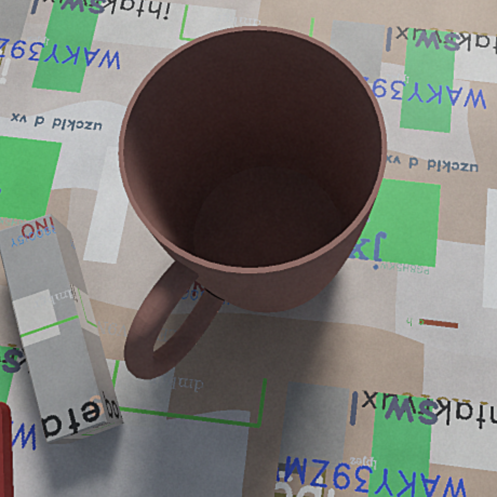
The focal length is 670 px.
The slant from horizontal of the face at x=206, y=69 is 89 deg.
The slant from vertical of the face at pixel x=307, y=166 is 7 deg.
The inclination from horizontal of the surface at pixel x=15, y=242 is 0 deg.
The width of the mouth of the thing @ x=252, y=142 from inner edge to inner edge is 9 centimeters.
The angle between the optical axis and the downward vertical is 16 deg.
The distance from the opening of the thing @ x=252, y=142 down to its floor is 11 centimeters.
